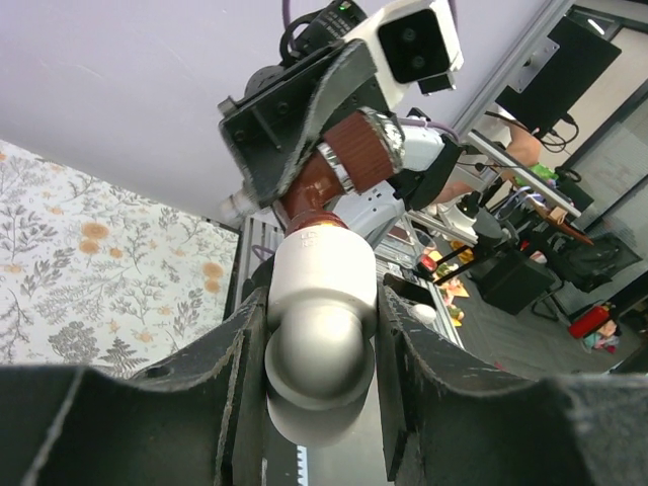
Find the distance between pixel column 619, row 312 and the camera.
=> About 12.4 ft.
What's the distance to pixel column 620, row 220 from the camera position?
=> About 13.0 ft.
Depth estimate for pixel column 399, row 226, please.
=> About 4.3 ft.
